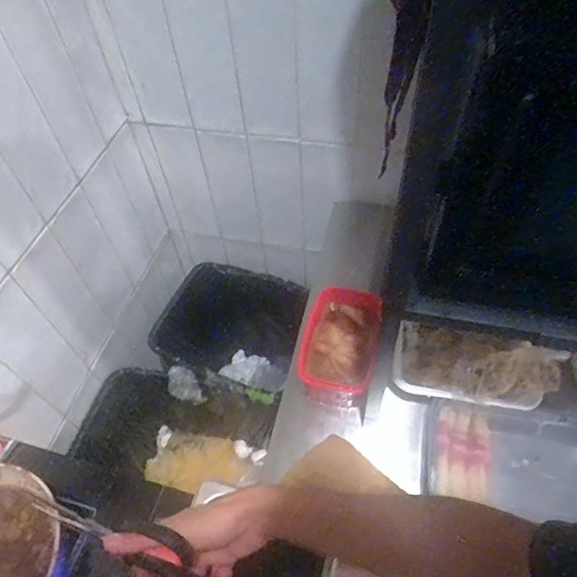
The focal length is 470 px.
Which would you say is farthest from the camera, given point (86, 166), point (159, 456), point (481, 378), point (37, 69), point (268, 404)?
point (159, 456)

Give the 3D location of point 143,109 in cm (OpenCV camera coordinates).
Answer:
(-27.3, -33.8, 89.5)

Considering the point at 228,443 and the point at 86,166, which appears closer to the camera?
the point at 86,166

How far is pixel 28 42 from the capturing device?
661 mm

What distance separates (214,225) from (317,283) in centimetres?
28.5

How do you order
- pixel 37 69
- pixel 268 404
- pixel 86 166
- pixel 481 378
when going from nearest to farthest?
1. pixel 481 378
2. pixel 37 69
3. pixel 86 166
4. pixel 268 404

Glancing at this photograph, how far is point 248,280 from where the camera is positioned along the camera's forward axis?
3.810 ft

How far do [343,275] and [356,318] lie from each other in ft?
1.35

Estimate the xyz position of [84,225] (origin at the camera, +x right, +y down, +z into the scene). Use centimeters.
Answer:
(-36.8, -11.3, 85.6)

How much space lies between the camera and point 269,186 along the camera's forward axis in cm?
99.0

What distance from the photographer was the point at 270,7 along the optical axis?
0.69 meters

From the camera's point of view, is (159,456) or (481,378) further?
(159,456)

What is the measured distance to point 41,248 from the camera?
75.8 centimetres

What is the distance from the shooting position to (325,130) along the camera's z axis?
0.84m

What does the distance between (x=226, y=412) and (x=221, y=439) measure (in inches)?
6.83

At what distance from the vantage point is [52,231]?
77.3 cm

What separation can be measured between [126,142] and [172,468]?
726mm

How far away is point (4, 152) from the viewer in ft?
2.16

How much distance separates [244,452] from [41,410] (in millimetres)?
492

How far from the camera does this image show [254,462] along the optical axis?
3.730 feet

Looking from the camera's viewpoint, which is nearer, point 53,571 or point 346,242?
point 53,571

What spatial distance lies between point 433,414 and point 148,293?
28.66 inches

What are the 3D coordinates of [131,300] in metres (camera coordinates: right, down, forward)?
(-0.351, 0.028, 1.057)
